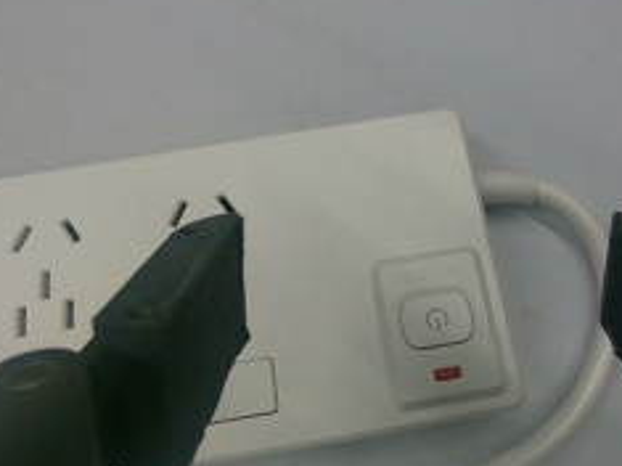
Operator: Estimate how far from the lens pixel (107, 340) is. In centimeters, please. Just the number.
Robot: 7.0
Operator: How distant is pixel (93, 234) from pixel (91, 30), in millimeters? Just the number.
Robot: 94
